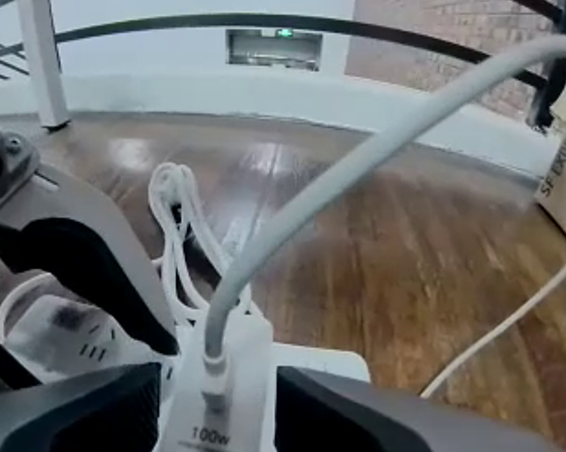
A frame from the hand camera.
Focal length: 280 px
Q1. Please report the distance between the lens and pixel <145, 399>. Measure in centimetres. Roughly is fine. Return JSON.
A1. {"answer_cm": 9}

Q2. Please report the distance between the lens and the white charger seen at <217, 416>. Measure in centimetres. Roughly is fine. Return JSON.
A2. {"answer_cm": 13}

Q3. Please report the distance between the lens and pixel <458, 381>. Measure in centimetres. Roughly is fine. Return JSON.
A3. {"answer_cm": 18}

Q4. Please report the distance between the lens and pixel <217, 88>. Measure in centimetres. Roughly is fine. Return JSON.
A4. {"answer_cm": 56}

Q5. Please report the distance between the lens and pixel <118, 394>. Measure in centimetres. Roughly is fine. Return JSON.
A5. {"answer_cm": 7}

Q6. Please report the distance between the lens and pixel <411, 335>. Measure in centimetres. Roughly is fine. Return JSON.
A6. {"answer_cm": 21}

